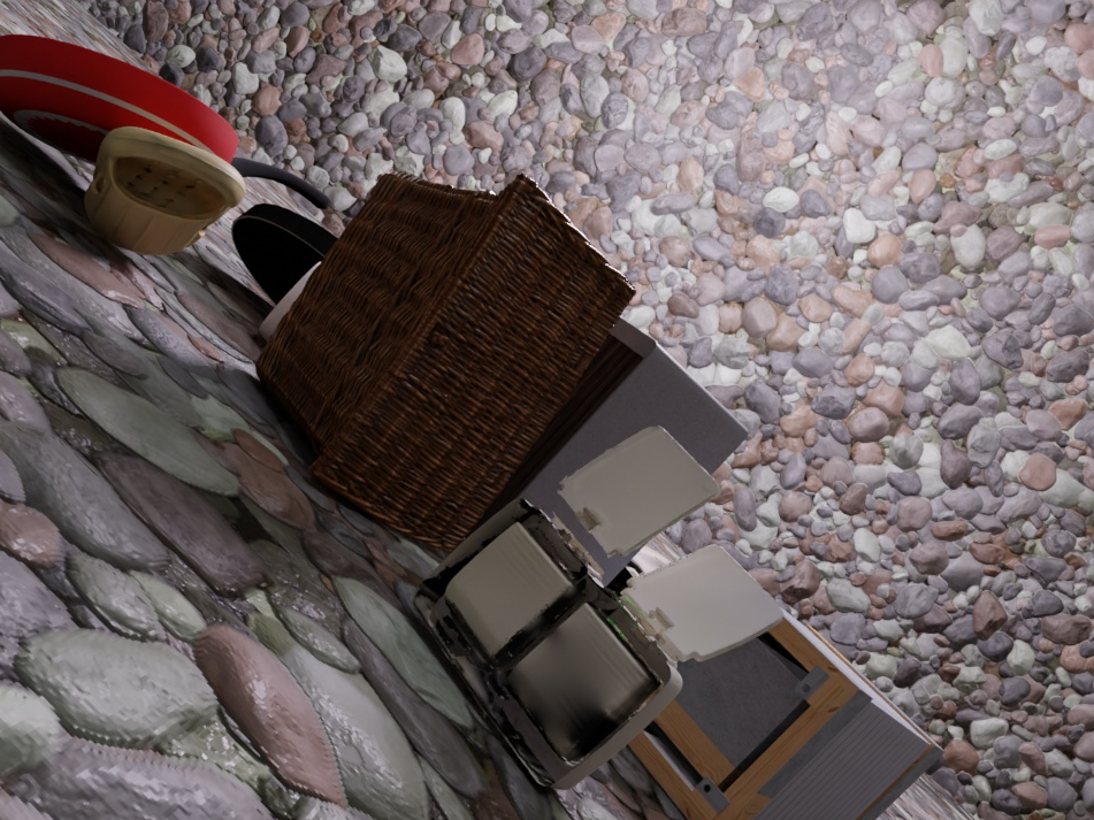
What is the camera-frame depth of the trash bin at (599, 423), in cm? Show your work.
Edges: (623, 319), (487, 516)
Real span across the view ≈ 20.0 cm
Apparent span = √((623 - 487)² + (516 - 319)²) = 239 px
Focal length ≈ 1060 px
Distance from the camera = focal length · real span / apparent span = 1060 · 20.0 / 239 = 88.7 cm
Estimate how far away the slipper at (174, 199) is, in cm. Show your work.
Edges: (98, 150), (243, 198)
Real span across the view ≈ 12.5 cm
Apparent span = √((243 - 98)² + (198 - 150)²) = 153 px
Distance from the camera = focal length · real span / apparent span = 1060 · 12.5 / 153 = 86.6 cm
